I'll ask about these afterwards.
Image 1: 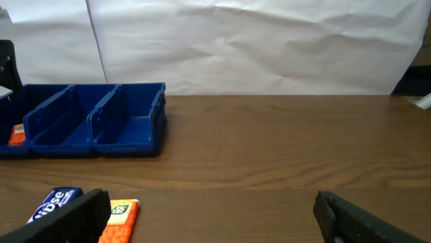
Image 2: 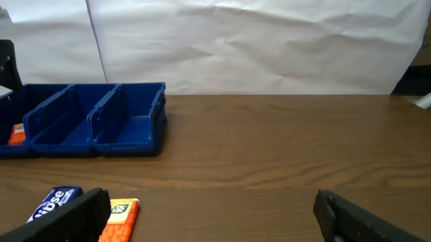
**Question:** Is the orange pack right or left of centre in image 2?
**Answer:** left

